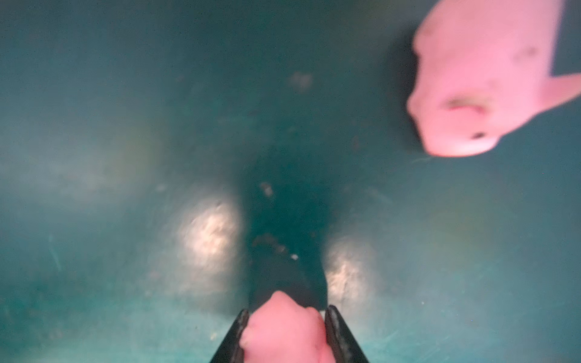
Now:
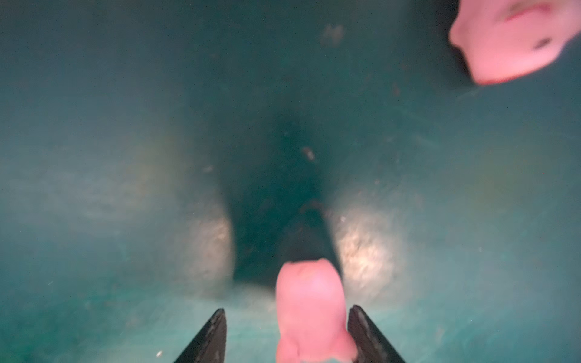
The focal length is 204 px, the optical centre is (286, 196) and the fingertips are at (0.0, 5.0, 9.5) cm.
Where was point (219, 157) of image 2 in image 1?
[173, 177]
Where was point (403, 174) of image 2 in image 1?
[357, 222]
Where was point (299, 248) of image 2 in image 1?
[249, 278]
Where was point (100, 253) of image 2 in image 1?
[28, 257]
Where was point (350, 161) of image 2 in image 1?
[307, 203]
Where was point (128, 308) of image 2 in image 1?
[55, 319]
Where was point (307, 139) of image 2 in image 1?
[266, 176]
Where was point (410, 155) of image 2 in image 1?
[365, 205]
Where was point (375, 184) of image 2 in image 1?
[330, 228]
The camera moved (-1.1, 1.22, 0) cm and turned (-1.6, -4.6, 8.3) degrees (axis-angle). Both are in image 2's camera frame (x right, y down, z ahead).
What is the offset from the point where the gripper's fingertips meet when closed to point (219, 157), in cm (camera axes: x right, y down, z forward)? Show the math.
Same point in image 1: (173, 177)
Lens distortion: small
Corrected for the turn = (173, 177) rotated by (1.6, 4.6, -8.3) degrees = (191, 187)
Disparity in y = 187 − 157 = 30 px
Pixels from centre = 187 − 196 = -9 px
Depth = (focal length × move down − pixels from centre × move ahead) / disparity = (204 × 1.22 − (-9) × 0) / 30 = (248.88 − 0) / 30 = 248.88 / 30 = 8.3 cm
Right of the camera = (x − centre x) × depth / focal length = (219 − 286) × 8.3 / 204 = -2.7 cm
Down from the camera = (y − centre y) × depth / focal length = (157 − 196) × 8.3 / 204 = -1.6 cm
Offset = (right, down, depth) − fingertips = (-2.7, -1.6, 8.3) − (0.0, 5.0, 9.5) = (-2.7, -6.6, -1.2) cm
Would the fingertips close on that exact spot? no
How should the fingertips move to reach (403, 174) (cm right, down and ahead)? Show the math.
Same point in image 1: (357, 222)
Lens distortion: small, but non-square pixels can throw off triangulation
Depth by eye ≈ 8.8 cm
Right of the camera = (x − centre x) × depth / focal length = (403 − 286) × 8.8 / 204 = 5.0 cm
Down from the camera = (y − centre y) × depth / focal length = (174 − 196) × 8.8 / 204 = -0.9 cm
Offset = (right, down, depth) − fingertips = (5.0, -0.9, 8.8) − (0.0, 5.0, 9.5) = (5.0, -5.9, -0.7) cm
Would the fingertips close on that exact spot? no
